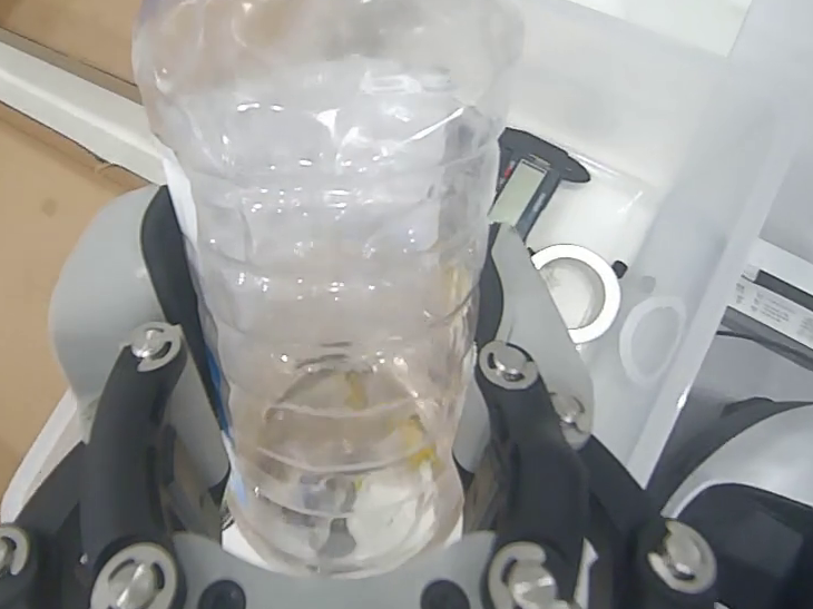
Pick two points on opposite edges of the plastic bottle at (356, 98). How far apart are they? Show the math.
Actual size ≈ 6.2 cm
Opposite edges: (134, 71), (505, 117)
Size in pixels = √((505 − 134)² + (117 − 71)²) = 374 px
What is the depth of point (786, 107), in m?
0.19
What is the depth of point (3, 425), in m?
0.31
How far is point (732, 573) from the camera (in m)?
0.61
